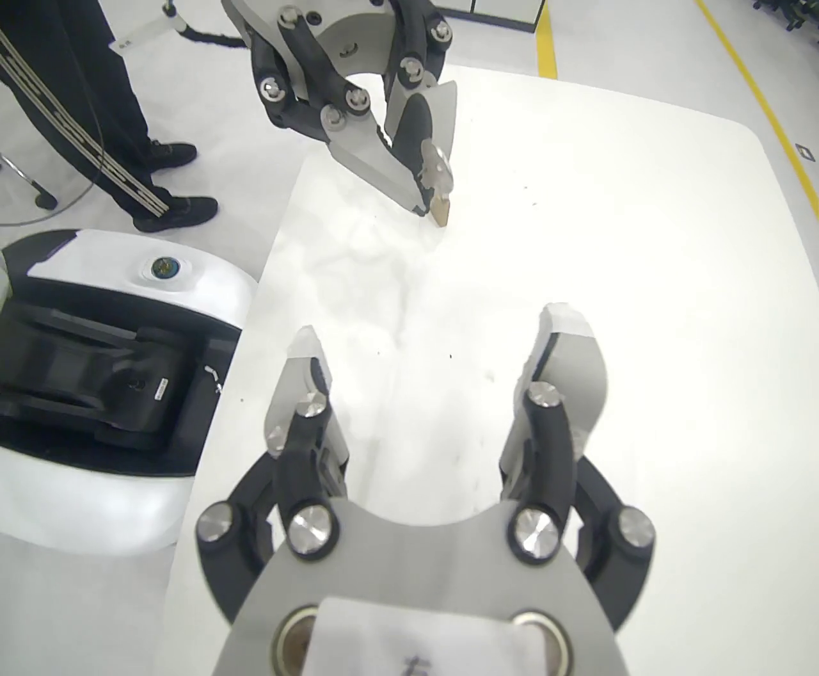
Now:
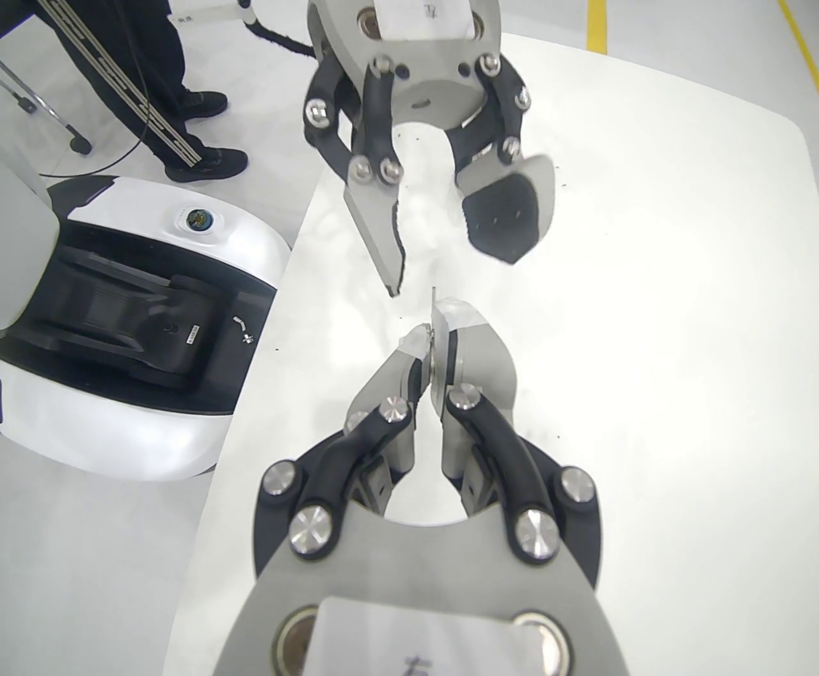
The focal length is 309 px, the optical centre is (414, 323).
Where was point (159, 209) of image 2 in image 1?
[123, 260]
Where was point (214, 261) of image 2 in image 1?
[181, 309]
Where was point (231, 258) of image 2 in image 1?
[199, 305]
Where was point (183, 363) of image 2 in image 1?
[151, 422]
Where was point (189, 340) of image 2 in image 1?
[157, 396]
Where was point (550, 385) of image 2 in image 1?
hidden
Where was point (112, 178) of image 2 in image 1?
[75, 231]
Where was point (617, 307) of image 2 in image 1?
[603, 319]
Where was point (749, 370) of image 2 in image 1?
[746, 370]
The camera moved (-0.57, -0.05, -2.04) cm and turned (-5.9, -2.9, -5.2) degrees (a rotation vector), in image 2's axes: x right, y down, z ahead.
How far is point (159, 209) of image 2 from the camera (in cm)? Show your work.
In image 1: (123, 260)
Lens distortion: too large to triangulate
Depth ~ 58.6 cm
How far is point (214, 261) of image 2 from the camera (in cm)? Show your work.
In image 1: (181, 309)
Lens distortion: too large to triangulate
Depth ~ 59.2 cm
